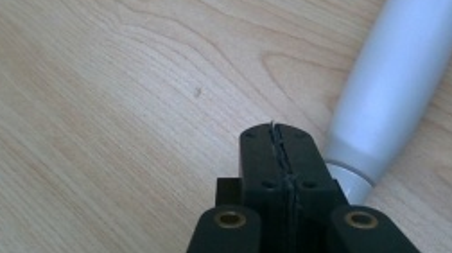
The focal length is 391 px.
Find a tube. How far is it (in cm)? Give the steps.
Location: (415, 31)
Endpoints: (371, 30), (444, 66)
Apparent size = √((444 − 371)² + (66 − 30)²) = 81 px
Physical size ≈ 2.4 cm
Distance from the camera = focal length × physical size ÷ apparent size = 391 × 2.4 ÷ 81 = 11.6 cm
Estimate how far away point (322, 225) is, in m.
0.077
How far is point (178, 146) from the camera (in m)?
0.133
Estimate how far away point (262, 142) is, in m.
0.094
